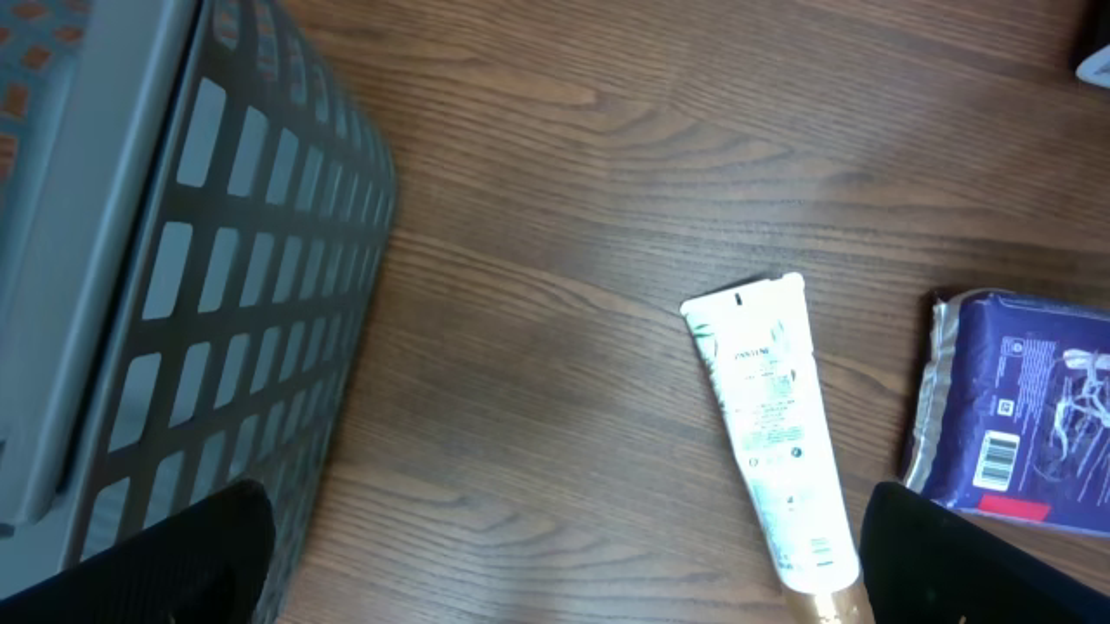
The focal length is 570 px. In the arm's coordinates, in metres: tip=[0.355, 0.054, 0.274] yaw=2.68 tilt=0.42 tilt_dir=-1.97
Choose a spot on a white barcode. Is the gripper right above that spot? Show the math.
White barcode: at (992, 455)
Where the gripper would land: (567, 349)
Error right in the picture ≈ 0.243 m
Error up in the picture ≈ -0.050 m
Picture right, in the arm's axes = (cos(yaw), sin(yaw)) = (cos(2.68), sin(2.68)) = (-0.895, 0.445)
Picture up, in the arm's axes = (-sin(yaw), cos(yaw)) = (-0.445, -0.895)
Move = error right · picture right + error up · picture up = 0.243 · (-0.895, 0.445) + (-0.050) · (-0.445, -0.895) = (-0.195, 0.153) m
Target = tip + move = (0.355, 0.054) + (-0.195, 0.153) = (0.160, 0.207) m
Distance to move = √((-0.195)² + 0.153²) = 0.248 m
Lined up (within 0.02 m)? 0.248 ≥ 0.02, so no
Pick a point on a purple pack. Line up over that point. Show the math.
Purple pack: at (1024, 408)
Where the gripper would land: (567, 349)
Error right in the picture ≈ 0.257 m
Error up in the picture ≈ -0.023 m
Picture right, in the arm's axes = (cos(yaw), sin(yaw)) = (cos(2.68), sin(2.68)) = (-0.895, 0.445)
Picture up, in the arm's axes = (-sin(yaw), cos(yaw)) = (-0.445, -0.895)
Move = error right · picture right + error up · picture up = 0.257 · (-0.895, 0.445) + (-0.023) · (-0.445, -0.895) = (-0.220, 0.135) m
Target = tip + move = (0.355, 0.054) + (-0.220, 0.135) = (0.135, 0.189) m
Distance to move = √((-0.220)² + 0.135²) = 0.258 m
Lined up already (within 0.02 m)? 0.258 ≥ 0.02, so no
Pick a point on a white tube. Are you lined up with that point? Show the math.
White tube: at (772, 441)
Where the gripper would land: (567, 349)
Error right in the picture ≈ 0.125 m
Error up in the picture ≈ -0.049 m
Picture right, in the arm's axes = (cos(yaw), sin(yaw)) = (cos(2.68), sin(2.68)) = (-0.895, 0.445)
Picture up, in the arm's axes = (-sin(yaw), cos(yaw)) = (-0.445, -0.895)
Move = error right · picture right + error up · picture up = 0.125 · (-0.895, 0.445) + (-0.049) · (-0.445, -0.895) = (-0.090, 0.099) m
Target = tip + move = (0.355, 0.054) + (-0.090, 0.099) = (0.265, 0.153) m
Distance to move = √((-0.090)² + 0.099²) = 0.134 m
Lined up (within 0.02 m)? 0.134 ≥ 0.02, so no
